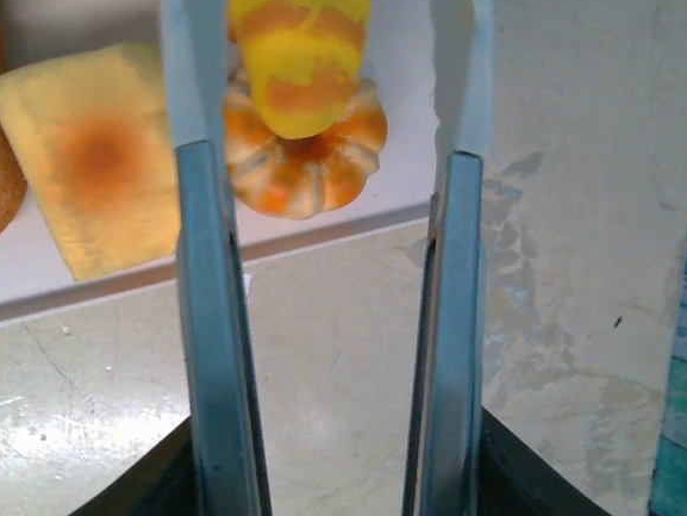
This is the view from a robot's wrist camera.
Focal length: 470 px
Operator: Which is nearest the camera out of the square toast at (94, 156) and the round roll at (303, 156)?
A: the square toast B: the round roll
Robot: A
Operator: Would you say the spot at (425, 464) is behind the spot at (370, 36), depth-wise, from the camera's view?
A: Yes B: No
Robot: B
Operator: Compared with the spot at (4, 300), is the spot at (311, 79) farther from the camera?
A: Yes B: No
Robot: B
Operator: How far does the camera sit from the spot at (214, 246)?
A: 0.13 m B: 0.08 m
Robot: B
